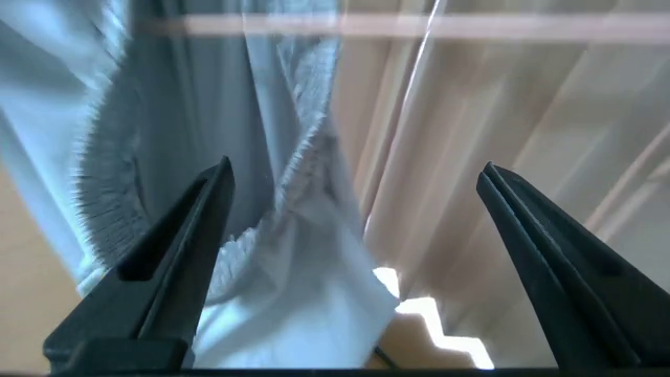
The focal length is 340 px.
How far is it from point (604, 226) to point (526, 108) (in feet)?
0.876

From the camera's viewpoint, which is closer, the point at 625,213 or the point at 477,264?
the point at 625,213

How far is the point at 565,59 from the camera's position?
1.722ft

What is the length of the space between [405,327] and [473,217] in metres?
0.431

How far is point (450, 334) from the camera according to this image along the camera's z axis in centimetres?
101.6

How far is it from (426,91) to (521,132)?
19.5cm

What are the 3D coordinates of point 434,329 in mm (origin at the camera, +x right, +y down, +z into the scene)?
(307, 427, 1017)

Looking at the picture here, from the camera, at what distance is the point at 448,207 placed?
2.662 feet

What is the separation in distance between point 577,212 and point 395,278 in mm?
581

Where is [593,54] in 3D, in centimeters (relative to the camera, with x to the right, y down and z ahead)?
(39.3, -20.1, 50.5)

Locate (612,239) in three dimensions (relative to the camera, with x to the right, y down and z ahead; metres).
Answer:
(0.518, 0.095, 0.619)

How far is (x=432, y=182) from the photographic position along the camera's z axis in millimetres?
796

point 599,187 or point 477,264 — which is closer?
point 599,187

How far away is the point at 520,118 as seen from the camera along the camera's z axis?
2.005ft

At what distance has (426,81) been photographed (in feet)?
2.216

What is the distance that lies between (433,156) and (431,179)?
2.50 inches

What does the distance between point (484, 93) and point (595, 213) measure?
0.300 meters

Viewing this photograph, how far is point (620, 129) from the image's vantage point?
528 millimetres

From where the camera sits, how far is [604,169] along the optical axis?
0.570 m

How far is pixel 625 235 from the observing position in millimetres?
603
